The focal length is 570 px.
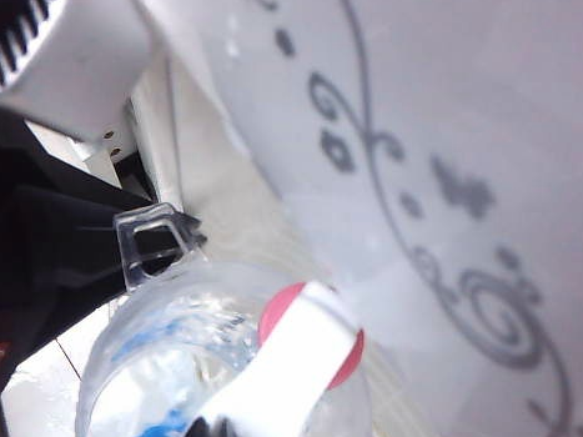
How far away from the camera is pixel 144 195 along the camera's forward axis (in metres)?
0.526

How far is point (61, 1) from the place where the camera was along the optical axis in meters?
0.080

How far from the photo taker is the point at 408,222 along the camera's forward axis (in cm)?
6.7

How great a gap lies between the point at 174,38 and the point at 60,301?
93mm

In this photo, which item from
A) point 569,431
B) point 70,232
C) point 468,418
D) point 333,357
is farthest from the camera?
point 70,232

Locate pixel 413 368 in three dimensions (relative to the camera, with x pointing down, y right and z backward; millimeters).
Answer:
(24, 19, -91)

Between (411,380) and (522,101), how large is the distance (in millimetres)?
62

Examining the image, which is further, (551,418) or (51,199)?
(51,199)

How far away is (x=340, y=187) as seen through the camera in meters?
0.077

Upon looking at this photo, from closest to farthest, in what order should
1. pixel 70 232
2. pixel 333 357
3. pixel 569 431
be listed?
1. pixel 569 431
2. pixel 333 357
3. pixel 70 232

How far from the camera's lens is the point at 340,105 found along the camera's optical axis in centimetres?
6.5

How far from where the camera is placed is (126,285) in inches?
6.76

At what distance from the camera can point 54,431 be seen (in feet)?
2.612

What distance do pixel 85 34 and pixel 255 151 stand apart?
33 mm

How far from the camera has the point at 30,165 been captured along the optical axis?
0.512ft

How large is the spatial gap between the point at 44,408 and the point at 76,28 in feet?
2.769

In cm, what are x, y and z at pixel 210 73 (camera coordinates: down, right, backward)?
(-2.4, -1.3, -9.3)

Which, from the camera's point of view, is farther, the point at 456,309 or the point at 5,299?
the point at 5,299

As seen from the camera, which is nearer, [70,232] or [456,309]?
[456,309]

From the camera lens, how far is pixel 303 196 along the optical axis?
8.9 centimetres

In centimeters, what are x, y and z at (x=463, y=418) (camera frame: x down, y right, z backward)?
(2.9, 2.5, -8.4)

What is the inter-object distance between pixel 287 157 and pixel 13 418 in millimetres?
865

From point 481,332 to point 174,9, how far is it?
67 millimetres
